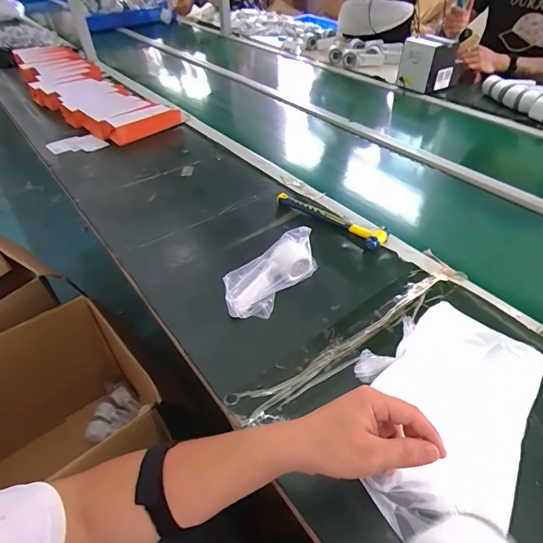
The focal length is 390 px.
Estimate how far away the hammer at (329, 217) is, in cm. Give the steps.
Opposite edges: (277, 201), (387, 239)
Actual size parallel to the image plane: about 23.1 cm
Size in pixels = sqrt((387 - 277)^2 + (239 - 201)^2) = 116 px
Depth = focal length * actual size / size in pixels = 390 * 23.1 / 116 = 77.7 cm
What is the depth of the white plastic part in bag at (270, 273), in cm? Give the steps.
Opposite edges: (227, 308), (311, 248)
Actual size parallel to the image plane: about 16.5 cm
Size in pixels = sqrt((311 - 227)^2 + (308 - 248)^2) = 103 px
Depth = focal length * actual size / size in pixels = 390 * 16.5 / 103 = 62.5 cm
